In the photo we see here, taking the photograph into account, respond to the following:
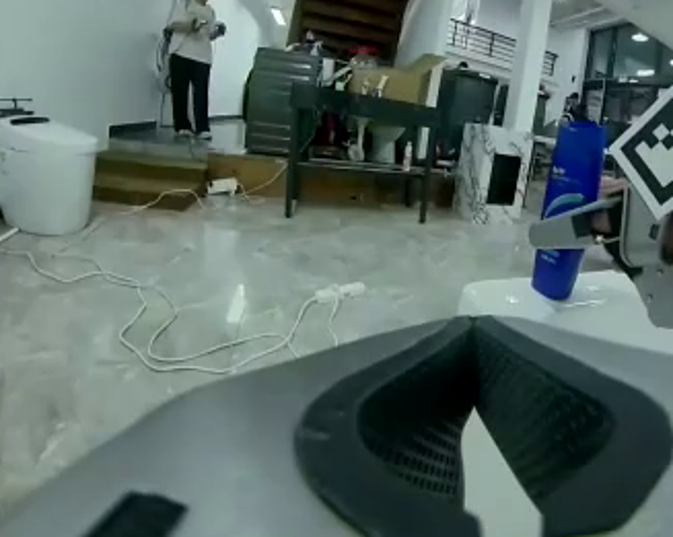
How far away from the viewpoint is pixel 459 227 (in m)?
2.24

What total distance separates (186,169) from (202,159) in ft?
0.82

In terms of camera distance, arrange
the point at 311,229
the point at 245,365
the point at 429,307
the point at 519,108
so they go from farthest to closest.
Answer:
1. the point at 519,108
2. the point at 311,229
3. the point at 429,307
4. the point at 245,365

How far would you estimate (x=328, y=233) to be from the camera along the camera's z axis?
2001 mm

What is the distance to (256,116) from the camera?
8.036 ft

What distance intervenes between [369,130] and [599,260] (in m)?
2.25

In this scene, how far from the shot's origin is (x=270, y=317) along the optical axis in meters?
1.23

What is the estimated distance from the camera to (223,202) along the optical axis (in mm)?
2351

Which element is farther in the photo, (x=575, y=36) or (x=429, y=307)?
(x=575, y=36)

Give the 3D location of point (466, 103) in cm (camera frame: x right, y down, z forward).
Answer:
(117.0, -155.0, 250.7)

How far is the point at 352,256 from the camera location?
173.1 centimetres

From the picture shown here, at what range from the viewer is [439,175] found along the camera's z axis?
2618 mm

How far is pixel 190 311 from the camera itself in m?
1.23

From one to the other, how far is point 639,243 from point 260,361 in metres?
1.03

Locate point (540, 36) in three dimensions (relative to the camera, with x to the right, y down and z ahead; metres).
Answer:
(1.827, -2.181, 1.950)

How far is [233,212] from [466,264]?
1.54 meters

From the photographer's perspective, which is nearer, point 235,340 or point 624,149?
point 624,149

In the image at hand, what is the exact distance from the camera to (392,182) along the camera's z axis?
2.66m

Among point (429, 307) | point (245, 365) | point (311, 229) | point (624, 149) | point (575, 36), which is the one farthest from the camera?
point (575, 36)

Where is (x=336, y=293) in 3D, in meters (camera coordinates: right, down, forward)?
(-0.001, 0.100, 1.362)

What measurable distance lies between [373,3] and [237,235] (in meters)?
3.18

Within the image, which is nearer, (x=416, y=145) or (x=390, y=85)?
(x=390, y=85)

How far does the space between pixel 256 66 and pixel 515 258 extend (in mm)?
2433
